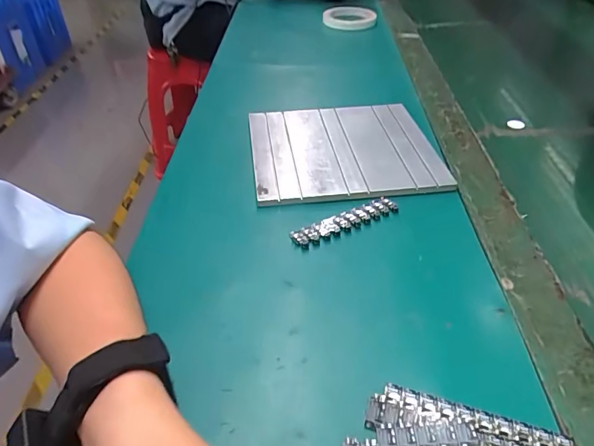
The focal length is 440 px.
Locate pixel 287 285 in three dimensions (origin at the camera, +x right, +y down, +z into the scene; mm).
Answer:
(-8, 50, 354)

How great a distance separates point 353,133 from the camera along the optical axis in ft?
1.651

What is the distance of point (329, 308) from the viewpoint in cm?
33.7

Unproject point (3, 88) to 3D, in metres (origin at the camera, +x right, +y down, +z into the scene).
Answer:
(-1.390, -0.635, 2.092)

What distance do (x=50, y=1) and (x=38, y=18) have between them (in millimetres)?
138

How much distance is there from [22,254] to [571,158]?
0.577 meters

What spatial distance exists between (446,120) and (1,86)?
2251 mm

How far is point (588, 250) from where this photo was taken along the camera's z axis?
15.05 inches

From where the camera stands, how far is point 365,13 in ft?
2.833

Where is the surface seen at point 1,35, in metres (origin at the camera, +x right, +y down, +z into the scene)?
(-1.447, -0.918, 2.166)

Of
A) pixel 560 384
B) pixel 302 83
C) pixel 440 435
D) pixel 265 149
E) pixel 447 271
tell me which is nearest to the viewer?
pixel 440 435

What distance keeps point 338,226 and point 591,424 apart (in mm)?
227

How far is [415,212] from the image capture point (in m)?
0.427

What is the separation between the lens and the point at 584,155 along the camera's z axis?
1.768 feet

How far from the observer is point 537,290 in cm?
34.4

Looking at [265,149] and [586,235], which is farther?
[265,149]

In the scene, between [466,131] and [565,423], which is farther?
[466,131]

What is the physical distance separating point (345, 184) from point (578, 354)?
0.237 meters

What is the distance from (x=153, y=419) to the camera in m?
0.193

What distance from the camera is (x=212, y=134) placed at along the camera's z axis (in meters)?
0.556

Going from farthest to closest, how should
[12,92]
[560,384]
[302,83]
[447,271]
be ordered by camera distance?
1. [12,92]
2. [302,83]
3. [447,271]
4. [560,384]

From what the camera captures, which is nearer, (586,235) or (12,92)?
(586,235)

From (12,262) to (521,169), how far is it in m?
0.522
